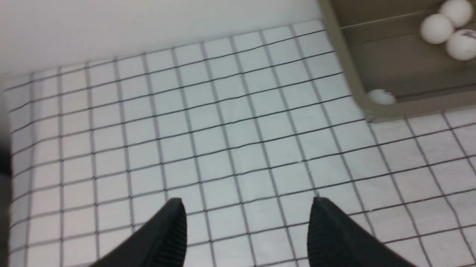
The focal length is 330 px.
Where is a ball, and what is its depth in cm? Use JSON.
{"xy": [437, 29], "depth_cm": 45.9}
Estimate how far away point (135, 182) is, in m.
0.45
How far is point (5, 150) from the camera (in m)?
0.61
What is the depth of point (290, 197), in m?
0.42
